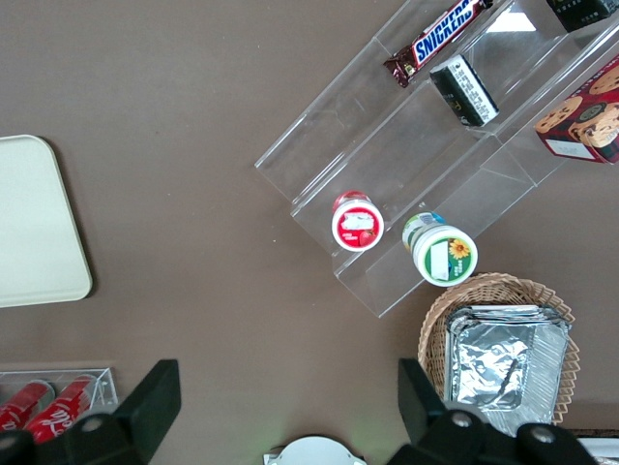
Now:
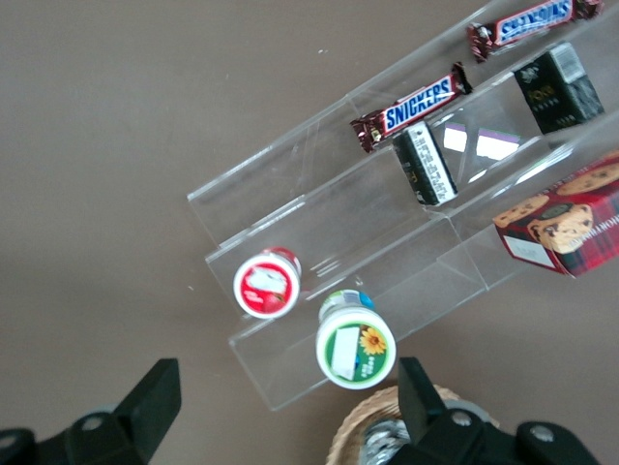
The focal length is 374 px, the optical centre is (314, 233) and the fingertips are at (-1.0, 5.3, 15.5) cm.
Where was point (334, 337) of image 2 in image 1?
[429, 252]
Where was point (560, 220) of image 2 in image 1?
[597, 120]
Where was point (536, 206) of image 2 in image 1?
[572, 109]
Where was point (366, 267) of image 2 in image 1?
[431, 192]
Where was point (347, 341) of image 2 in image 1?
[439, 253]
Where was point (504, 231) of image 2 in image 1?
[545, 135]
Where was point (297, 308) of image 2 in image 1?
[383, 237]
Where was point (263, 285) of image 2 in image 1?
[356, 226]
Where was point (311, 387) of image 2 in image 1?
[405, 293]
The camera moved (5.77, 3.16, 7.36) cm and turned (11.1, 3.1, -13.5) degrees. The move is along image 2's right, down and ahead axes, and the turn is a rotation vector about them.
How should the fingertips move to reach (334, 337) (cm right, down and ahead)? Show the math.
Same point in image 1: (429, 252)
Lens distortion: small
Corrected for the turn = (429, 252) rotated by (-11.1, -3.1, 13.5) degrees = (395, 350)
Shift in x = 395 - 334 = 61 px
Pixels from centre = 395 - 314 = 81 px
Depth = (focal length * move right - pixels from centre * move ahead) / shift = (374 * 5.77 - 81 * 7.36) / 61 = (2157.98 - 596.16) / 61 = 1561.82 / 61 = 25.6 cm
Right of the camera = (x - centre x) * depth / focal length = (334 - 314) * 25.6 / 374 = 1.4 cm
Down from the camera = (y - centre y) * depth / focal length = (337 - 233) * 25.6 / 374 = 7.1 cm
From the fingertips = (right, down, depth) - fingertips = (1.4, 7.1, 25.6) - (-1.0, 5.3, 15.5) = (2.4, 1.8, 10.1) cm
Would closing now pinch that exact spot? no
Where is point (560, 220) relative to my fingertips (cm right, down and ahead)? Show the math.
Same point in image 1: (597, 120)
Lens distortion: small
Corrected for the turn = (597, 120) rotated by (-11.1, -3.1, 13.5) degrees = (570, 260)
Shift in y = 260 - 220 = 40 px
Pixels from centre = 260 - 233 = 27 px
Depth = (focal length * move down - pixels from centre * move ahead) / shift = (374 * 3.16 - 27 * 7.36) / 40 = (1181.84 - 198.72) / 40 = 983.12 / 40 = 24.6 cm
Right of the camera ≈ 16.4 cm
Down from the camera ≈ -0.8 cm
From the fingertips = (right, down, depth) - fingertips = (16.4, -0.8, 24.6) - (-1.0, 5.3, 15.5) = (17.4, -6.1, 9.1) cm
Would closing now pinch that exact spot? no
